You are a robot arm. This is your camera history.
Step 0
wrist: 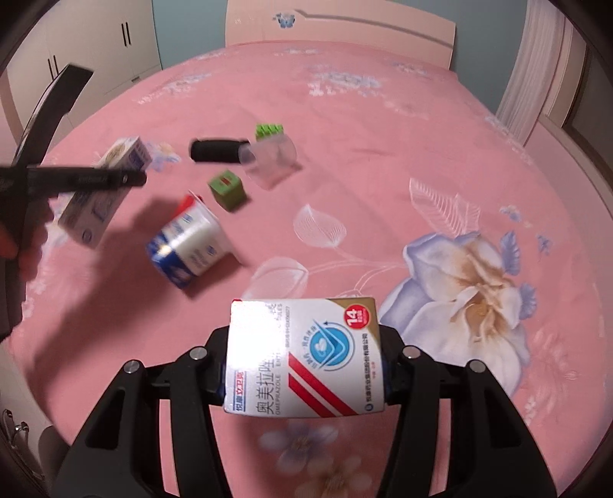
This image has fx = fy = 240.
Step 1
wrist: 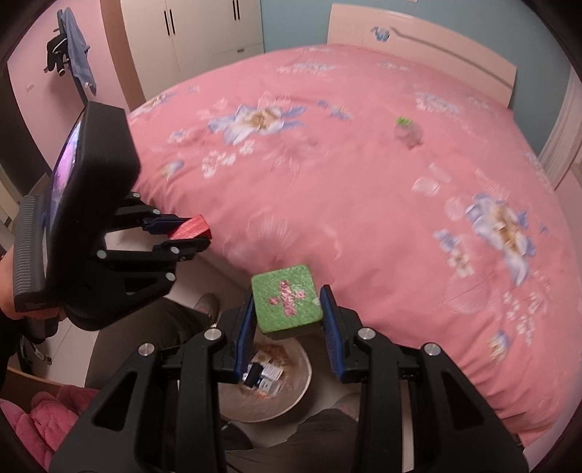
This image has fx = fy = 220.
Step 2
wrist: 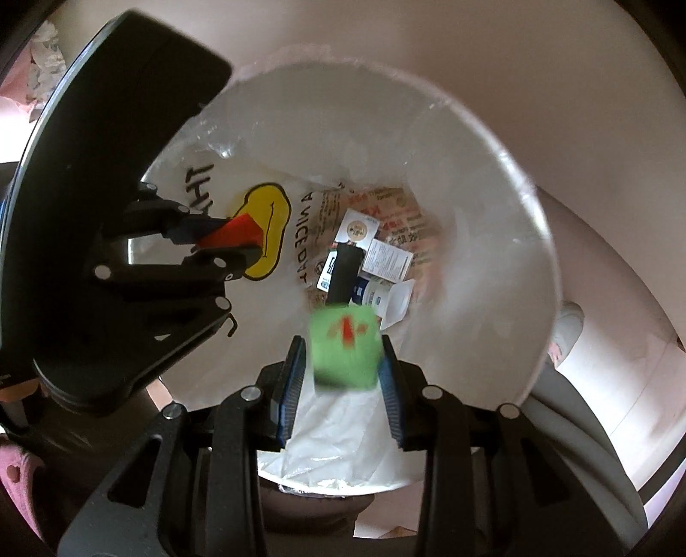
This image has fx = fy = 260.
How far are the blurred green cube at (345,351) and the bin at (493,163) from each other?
about 86 millimetres
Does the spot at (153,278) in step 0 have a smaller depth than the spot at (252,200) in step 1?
yes
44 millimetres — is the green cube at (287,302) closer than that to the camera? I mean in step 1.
no
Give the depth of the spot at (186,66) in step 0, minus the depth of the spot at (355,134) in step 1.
455 millimetres
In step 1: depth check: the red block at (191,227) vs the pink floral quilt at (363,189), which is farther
the pink floral quilt
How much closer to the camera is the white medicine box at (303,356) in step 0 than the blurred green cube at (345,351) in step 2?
21 millimetres
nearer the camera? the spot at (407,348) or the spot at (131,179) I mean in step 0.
the spot at (407,348)
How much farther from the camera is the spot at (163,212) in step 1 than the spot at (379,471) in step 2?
235 millimetres
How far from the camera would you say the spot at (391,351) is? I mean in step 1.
about 66 millimetres
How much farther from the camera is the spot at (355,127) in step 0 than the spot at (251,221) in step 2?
205 millimetres
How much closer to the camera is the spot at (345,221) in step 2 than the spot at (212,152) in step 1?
70 millimetres
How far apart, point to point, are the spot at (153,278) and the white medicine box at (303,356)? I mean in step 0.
about 190 millimetres
